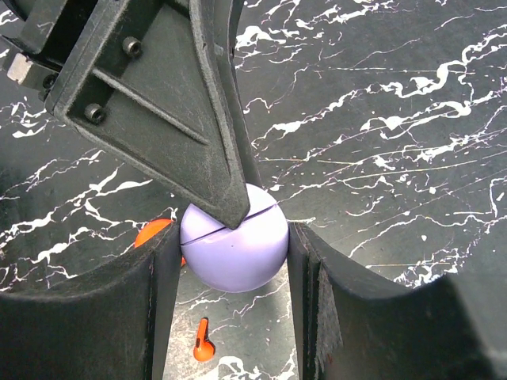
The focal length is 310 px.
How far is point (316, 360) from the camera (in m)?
0.10
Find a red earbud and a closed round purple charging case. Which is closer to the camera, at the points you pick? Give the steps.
Red earbud: at (203, 343), depth ≈ 26.0 cm
Closed round purple charging case: at (238, 256), depth ≈ 13.0 cm
Compare the depths: 13.0 < 26.0
Closer to the camera: closed round purple charging case
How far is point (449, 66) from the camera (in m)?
0.34
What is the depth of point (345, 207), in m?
0.30
